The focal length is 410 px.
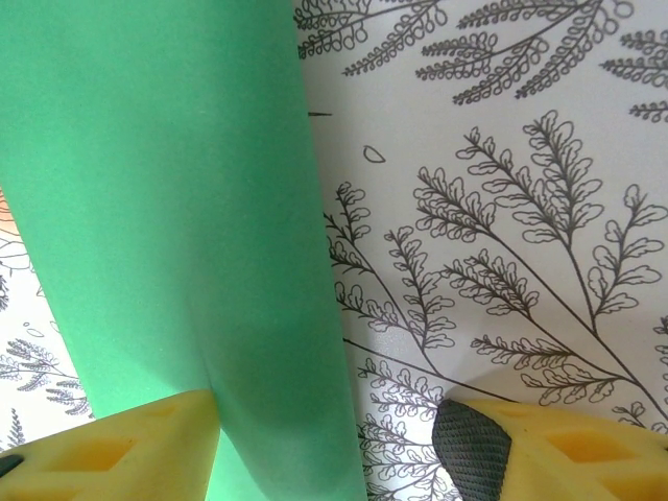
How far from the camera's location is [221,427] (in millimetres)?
97

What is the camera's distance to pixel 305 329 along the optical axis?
0.079 metres

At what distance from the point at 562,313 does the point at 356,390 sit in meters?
0.046

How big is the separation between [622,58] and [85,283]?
0.117 meters

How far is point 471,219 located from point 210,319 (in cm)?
5.5

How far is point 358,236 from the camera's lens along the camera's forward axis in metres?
0.079

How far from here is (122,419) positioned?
0.074 meters

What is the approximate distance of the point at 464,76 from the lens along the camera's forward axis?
64 mm

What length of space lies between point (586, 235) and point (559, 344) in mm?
22

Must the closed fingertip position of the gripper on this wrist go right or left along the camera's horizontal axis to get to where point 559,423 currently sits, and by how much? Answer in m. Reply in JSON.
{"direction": "right", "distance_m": 0.038}

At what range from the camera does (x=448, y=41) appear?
63mm

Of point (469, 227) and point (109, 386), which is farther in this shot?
point (109, 386)

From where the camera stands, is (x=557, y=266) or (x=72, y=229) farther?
(x=72, y=229)

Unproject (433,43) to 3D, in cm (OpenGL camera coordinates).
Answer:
(1.5, 3.2, -6.4)

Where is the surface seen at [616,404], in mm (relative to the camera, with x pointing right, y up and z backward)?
(53, -29, -76)

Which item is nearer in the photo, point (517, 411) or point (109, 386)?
point (517, 411)

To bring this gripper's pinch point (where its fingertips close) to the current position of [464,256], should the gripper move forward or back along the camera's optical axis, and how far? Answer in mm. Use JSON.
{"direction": "back", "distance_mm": 19}

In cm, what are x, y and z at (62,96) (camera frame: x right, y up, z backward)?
(-5.5, 3.1, -8.1)

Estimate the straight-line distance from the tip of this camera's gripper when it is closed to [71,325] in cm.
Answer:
7.6

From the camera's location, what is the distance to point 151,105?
0.072 meters

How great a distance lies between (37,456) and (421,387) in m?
0.069

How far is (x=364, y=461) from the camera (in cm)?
9.9

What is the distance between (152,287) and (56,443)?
34mm

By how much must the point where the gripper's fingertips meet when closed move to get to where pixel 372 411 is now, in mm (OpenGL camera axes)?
(7, -1, 0)

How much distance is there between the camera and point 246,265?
7.6 centimetres
